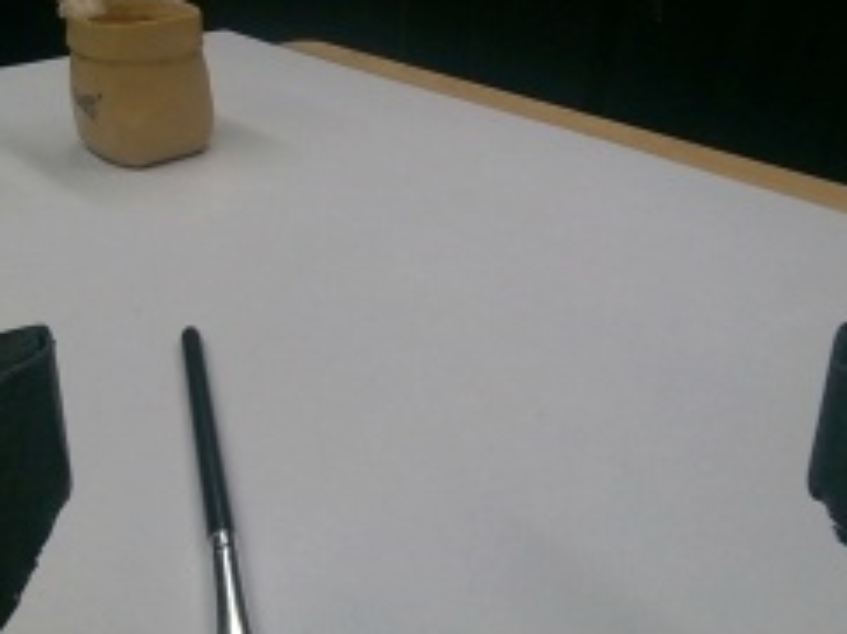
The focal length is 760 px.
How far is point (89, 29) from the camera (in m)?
0.387
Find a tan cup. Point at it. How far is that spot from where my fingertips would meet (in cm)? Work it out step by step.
Where the fingertips would meet: at (426, 342), depth ≈ 11.2 cm
Tan cup: at (138, 68), depth ≈ 39.5 cm
Ahead = object depth - fingertip depth = 39.5 - 11.2 = 28.3 cm
Right of the fingertips ≈ -12.7 cm
Down from the fingertips ≈ -12.6 cm
Distance = √(ahead² + right² + down²) = √(28.3² + (-12.7)² + (-12.6)²) = 33.5 cm
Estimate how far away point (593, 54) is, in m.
1.455
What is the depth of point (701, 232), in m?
0.368
